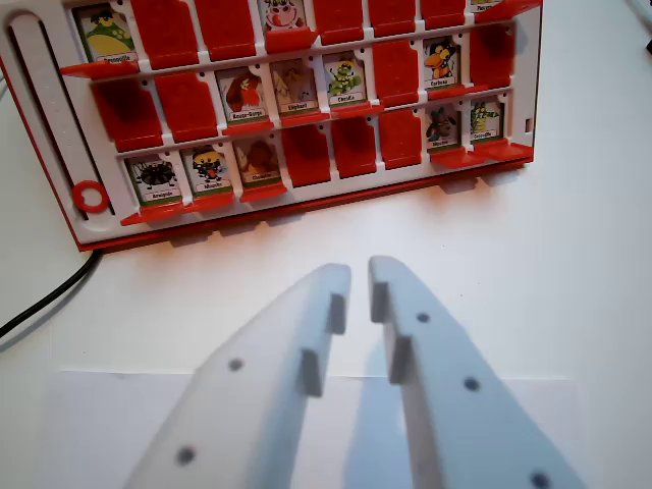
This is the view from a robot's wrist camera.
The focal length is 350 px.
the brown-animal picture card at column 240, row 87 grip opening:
25 mm
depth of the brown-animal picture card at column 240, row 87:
209 mm
